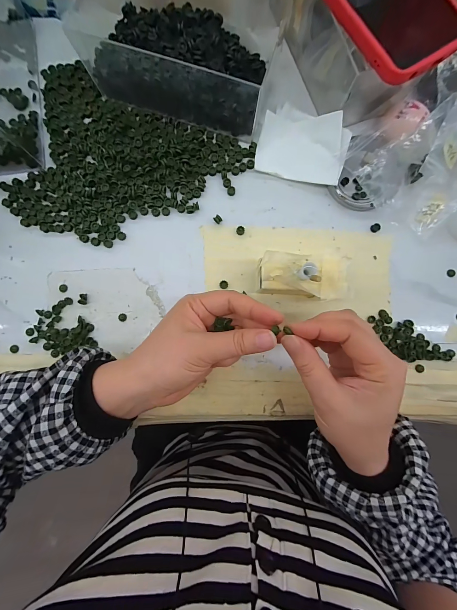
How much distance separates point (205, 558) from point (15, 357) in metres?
0.247

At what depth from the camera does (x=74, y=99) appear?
283 millimetres

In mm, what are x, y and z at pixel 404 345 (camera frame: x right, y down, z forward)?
(179, 41, 267)

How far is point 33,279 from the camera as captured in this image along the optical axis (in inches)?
10.77

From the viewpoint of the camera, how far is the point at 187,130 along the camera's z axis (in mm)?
285

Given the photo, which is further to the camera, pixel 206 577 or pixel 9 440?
pixel 9 440

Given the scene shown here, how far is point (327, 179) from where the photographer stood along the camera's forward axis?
0.274 m

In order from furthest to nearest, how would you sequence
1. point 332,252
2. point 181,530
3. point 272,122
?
point 272,122 → point 332,252 → point 181,530

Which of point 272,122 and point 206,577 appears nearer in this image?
point 206,577

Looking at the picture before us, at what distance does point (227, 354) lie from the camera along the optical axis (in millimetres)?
194

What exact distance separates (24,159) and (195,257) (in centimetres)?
21.0

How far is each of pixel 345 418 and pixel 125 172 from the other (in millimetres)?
300

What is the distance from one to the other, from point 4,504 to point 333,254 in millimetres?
364

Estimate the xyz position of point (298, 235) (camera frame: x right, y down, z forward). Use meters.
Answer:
(0.074, -0.074, 0.279)

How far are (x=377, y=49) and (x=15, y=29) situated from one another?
368mm

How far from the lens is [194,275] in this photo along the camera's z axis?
10.86 inches

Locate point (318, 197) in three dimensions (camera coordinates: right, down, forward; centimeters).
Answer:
(9.7, -11.5, 28.2)

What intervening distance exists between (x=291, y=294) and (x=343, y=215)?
0.334ft

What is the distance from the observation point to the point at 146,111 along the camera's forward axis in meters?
0.283

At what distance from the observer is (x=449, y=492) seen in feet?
2.905

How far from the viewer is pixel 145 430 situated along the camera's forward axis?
46.5cm

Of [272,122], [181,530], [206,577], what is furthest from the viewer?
[272,122]

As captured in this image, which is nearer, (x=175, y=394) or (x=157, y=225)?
(x=175, y=394)
